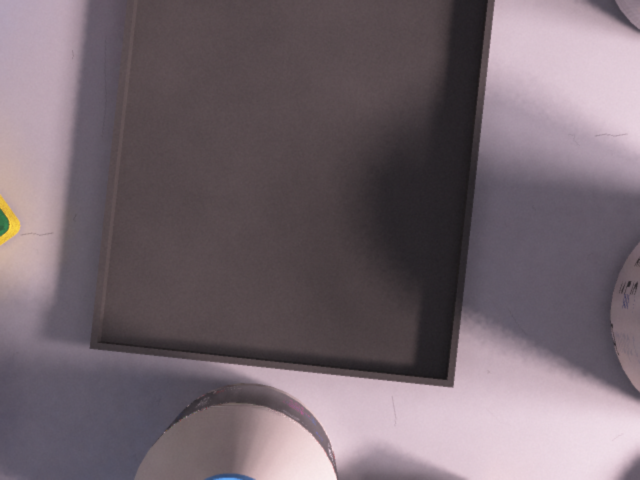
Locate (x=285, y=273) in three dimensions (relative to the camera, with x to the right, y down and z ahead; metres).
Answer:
(-0.011, 0.011, 0.765)

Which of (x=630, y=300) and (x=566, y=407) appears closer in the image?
(x=630, y=300)

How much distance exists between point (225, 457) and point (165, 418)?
0.494 feet

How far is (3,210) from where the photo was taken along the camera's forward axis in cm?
74.2

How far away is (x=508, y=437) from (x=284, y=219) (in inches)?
4.11

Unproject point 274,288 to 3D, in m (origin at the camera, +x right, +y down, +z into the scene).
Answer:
(-0.015, 0.016, 0.765)

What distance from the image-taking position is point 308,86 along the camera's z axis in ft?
2.511

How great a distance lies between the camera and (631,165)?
76.9 centimetres

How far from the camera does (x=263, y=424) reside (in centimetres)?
63.7

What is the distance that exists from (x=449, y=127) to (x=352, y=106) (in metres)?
0.033

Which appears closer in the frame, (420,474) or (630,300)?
(630,300)

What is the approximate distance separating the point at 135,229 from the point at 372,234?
0.259 ft

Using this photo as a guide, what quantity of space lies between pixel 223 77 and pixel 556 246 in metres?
0.125

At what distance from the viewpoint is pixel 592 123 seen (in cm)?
76.9

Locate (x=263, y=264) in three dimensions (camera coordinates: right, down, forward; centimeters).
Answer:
(-1.9, 0.8, 76.5)

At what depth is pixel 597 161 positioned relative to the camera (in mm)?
769

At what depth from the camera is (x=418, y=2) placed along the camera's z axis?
76.6 cm

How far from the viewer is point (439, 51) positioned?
2.512 feet

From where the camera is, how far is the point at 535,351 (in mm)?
768

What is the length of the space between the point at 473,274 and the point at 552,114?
0.196 ft
